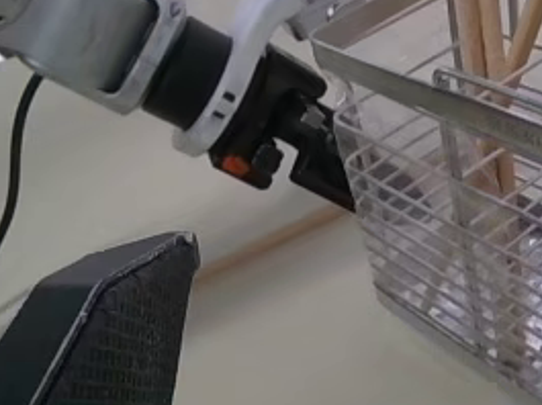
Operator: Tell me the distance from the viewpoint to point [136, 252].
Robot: 3.5 inches.
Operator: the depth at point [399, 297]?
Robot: 13.8 inches.
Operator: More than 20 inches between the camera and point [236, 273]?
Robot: No.
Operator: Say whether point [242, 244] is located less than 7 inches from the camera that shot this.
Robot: No.
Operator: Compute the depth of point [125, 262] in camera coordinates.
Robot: 3.3 inches.
